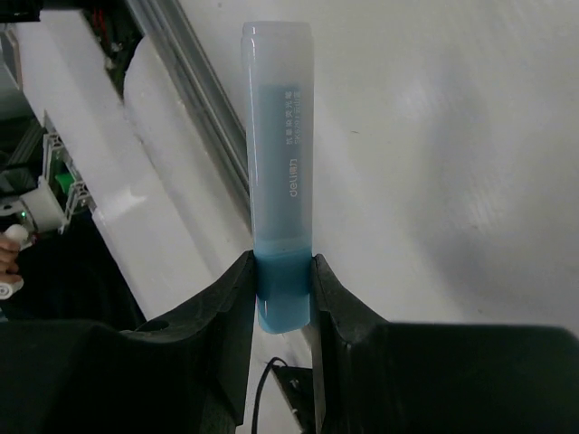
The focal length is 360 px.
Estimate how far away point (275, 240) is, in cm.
13.1
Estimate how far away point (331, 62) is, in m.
0.238
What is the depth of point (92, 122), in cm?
59.1
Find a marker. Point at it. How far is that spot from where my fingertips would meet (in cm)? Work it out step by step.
Where the fingertips would meet: pixel (283, 260), depth ≈ 14.9 cm
Marker: pixel (276, 47), depth ≈ 10.6 cm
Ahead = object depth − fingertip depth = 10.6 − 14.9 = -4.3 cm
Right of the fingertips ≈ -0.1 cm
Down from the fingertips ≈ -6.9 cm
Distance = √(ahead² + right² + down²) = √((-4.3)² + (-0.1)² + (-6.9)²) = 8.1 cm
